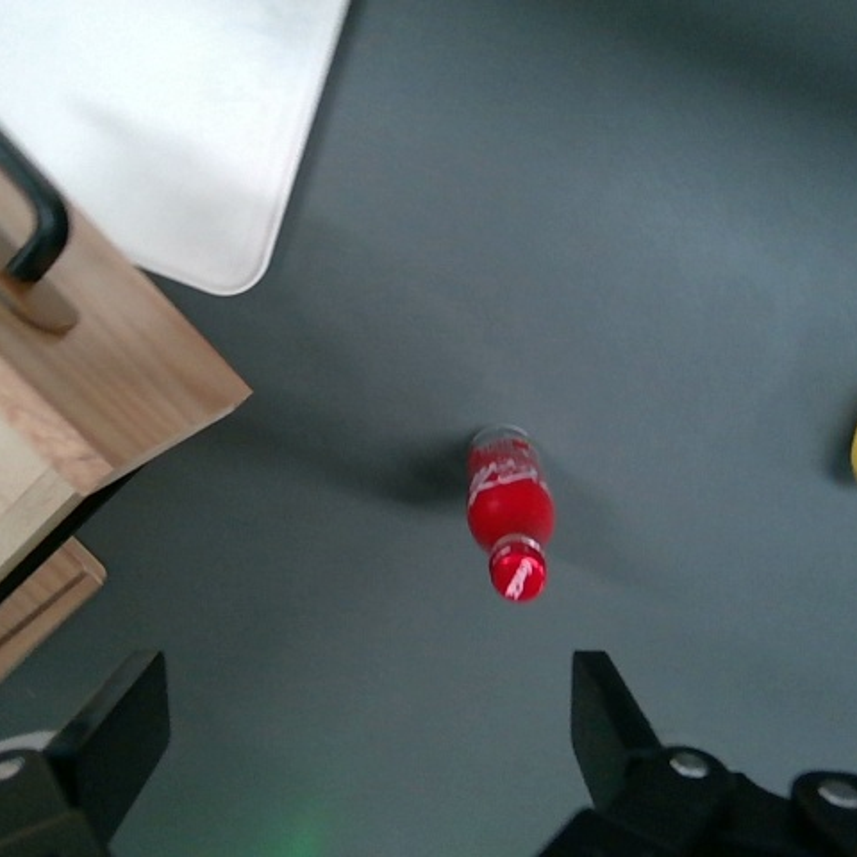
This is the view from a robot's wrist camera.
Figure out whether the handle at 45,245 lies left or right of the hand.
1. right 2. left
2
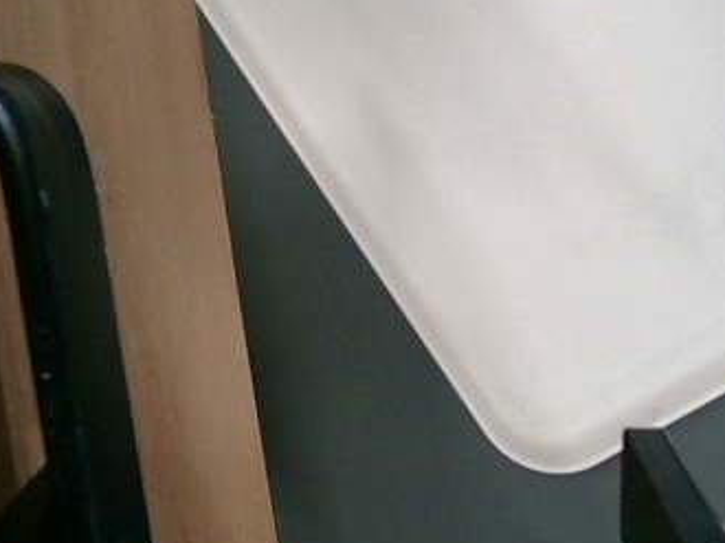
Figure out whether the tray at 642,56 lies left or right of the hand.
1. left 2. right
2
